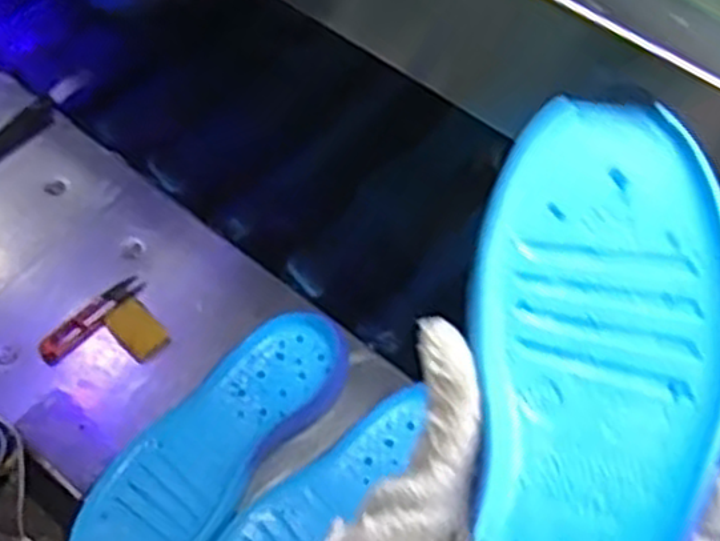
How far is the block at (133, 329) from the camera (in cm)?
75.9
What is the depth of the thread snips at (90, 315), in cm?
76.4
